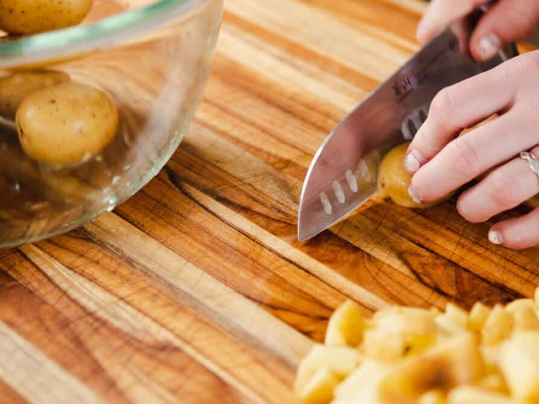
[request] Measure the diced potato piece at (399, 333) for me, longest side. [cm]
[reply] Roughly 2.4 centimeters at its longest.
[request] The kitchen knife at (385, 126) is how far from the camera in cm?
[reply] 40.7 centimeters or so.
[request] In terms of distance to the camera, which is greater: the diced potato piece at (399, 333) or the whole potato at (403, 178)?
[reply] Looks like the whole potato.
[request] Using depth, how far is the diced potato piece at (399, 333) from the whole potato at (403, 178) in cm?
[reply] Around 9.0 centimeters.
